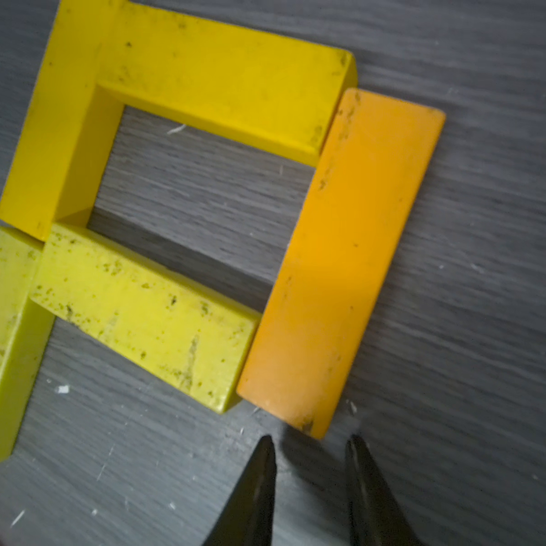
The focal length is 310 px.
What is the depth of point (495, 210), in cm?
9.0
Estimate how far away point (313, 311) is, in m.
0.088
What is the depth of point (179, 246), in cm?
11.7
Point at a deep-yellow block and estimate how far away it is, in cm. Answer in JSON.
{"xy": [175, 326], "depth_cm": 9.8}
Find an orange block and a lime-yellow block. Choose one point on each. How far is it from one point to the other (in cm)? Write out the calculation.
Orange block: at (382, 139), depth ≈ 8.5 cm
Lime-yellow block: at (255, 86), depth ≈ 9.6 cm
Gap across the image ≈ 4.3 cm
Depth gap = 9.6 − 8.5 = 1.1 cm
Total distance = √(gap across the image² + depth gap²) = √(4.3² + 1.1²) = 4.4 cm
